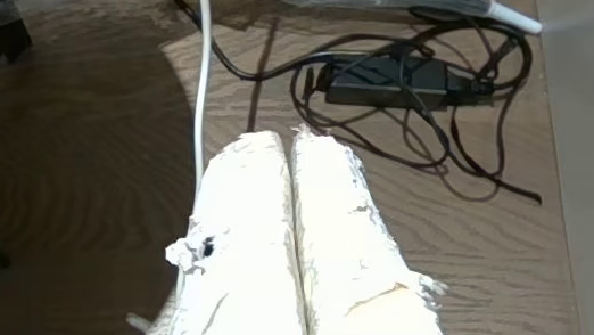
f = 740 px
**Give the depth of the spot at 393,171 relative to the camera. (in centimetres) Just the number.**
71.1

**how far apart the spot at 8,289 and the spot at 505,304
(in centimetres) Just the number.**
45.1

**Is the spot at 8,289 at less than 28 cm from the camera? Write 1 for yes and 0 for no.**
0

**Tell me the distance between the camera and the spot at 505,304. (in centimetres) Just the number.**
66.9

**Estimate the distance between the camera and the spot at 71,209. (in centimetres) Just the number.**
67.0

**Not the pixel distance, the real one: how far is the spot at 393,171 from the spot at 541,300, in centimetres? Just the number.**
17.5

**Quick one: depth of the spot at 541,300, in centimetres? Just the number.**
67.0

**For this image, determine the depth of the spot at 377,105. (in centimetres) Just the number.**
73.6

